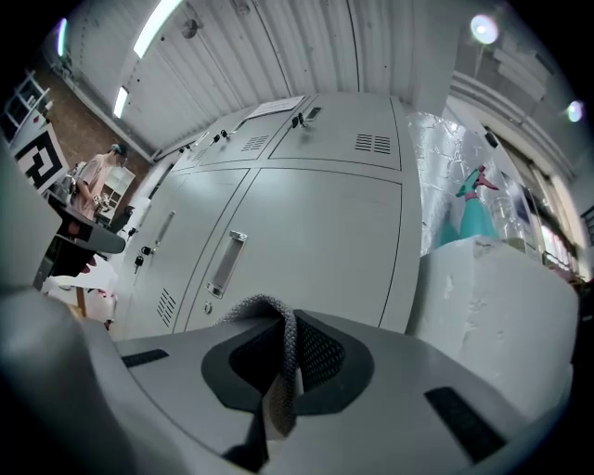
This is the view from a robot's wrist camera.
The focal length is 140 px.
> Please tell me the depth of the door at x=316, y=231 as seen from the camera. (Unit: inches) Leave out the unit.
7.5
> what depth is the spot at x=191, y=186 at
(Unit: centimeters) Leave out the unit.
34.4
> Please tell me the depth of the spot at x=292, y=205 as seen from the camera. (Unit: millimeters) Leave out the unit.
216
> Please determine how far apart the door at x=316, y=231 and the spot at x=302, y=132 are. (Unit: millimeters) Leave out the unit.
276
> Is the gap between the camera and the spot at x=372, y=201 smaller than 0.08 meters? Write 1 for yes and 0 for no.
0
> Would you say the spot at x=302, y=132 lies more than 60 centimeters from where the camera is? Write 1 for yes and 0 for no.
0
